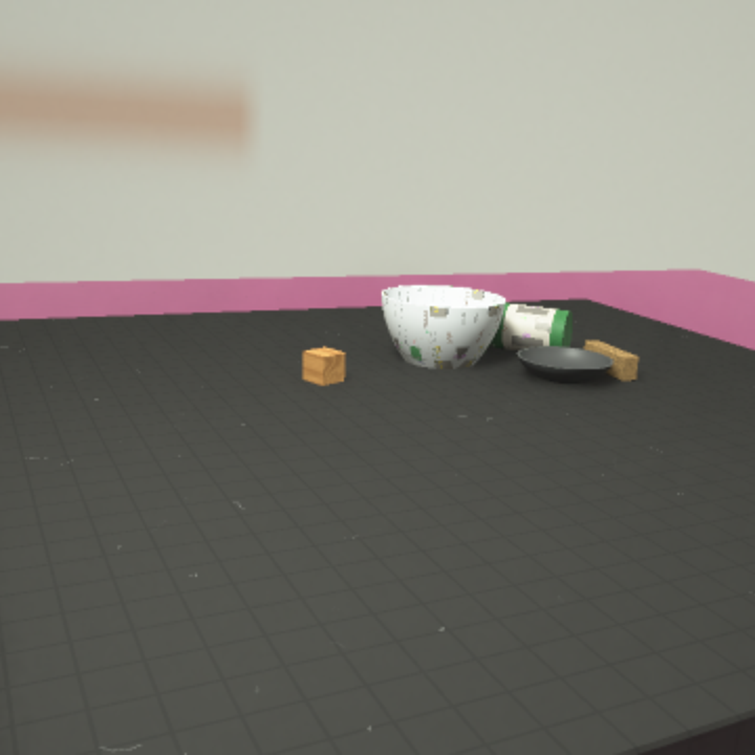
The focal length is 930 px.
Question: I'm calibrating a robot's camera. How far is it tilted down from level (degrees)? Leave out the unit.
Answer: 15

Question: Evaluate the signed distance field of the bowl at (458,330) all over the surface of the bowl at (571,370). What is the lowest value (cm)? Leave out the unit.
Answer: 3.3

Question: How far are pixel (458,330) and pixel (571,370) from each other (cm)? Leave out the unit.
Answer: 12.5

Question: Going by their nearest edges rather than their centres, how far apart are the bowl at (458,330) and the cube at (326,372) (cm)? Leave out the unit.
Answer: 8.5

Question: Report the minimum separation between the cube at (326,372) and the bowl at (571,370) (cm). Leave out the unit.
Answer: 18.5

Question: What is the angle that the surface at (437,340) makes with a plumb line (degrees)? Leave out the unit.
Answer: 22

